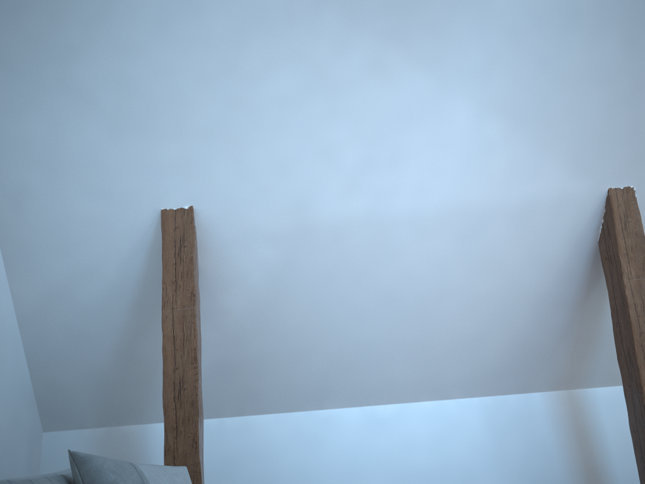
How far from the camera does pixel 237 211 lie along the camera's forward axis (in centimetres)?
267

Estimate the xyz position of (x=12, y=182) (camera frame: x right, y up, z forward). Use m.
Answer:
(-1.39, 0.27, 2.51)

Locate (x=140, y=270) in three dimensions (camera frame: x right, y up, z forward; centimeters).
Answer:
(-89, -14, 272)

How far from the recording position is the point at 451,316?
3000 mm

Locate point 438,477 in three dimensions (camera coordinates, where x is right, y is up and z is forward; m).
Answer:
(0.63, -1.28, 3.04)

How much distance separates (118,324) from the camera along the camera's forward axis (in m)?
2.81

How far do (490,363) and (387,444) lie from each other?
0.73 m

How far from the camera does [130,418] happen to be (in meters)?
3.00

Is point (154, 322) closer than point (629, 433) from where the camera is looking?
Yes

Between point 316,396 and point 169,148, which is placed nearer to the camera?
point 169,148

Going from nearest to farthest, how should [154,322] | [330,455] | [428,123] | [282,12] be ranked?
[282,12]
[428,123]
[154,322]
[330,455]

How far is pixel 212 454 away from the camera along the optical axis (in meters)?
3.00

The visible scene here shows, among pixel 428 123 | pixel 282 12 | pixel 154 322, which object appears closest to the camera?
pixel 282 12

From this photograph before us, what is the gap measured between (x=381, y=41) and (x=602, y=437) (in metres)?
2.50

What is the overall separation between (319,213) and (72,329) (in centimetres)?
136

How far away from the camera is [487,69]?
2.56m

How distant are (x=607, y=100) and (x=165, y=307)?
7.54ft

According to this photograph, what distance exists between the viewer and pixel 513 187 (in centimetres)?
278

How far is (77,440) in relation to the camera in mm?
2976

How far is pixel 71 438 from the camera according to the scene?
2.98 m

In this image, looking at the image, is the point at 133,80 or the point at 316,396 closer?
the point at 133,80

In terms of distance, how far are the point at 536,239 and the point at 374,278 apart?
867 millimetres

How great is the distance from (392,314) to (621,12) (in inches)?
70.2
